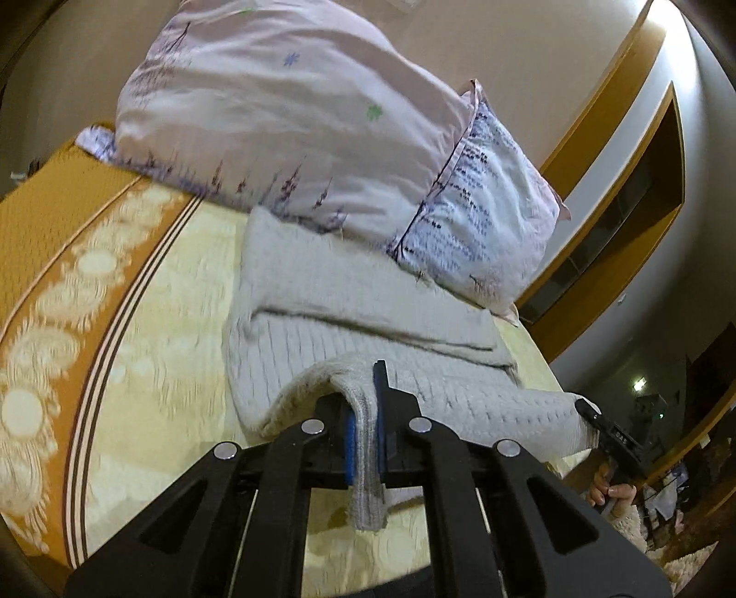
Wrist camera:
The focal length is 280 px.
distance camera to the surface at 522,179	0.498 m
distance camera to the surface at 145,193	0.259 m
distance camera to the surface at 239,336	0.209 m
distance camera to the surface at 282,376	0.209 m
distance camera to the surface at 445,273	0.523 m
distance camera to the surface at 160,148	0.257 m
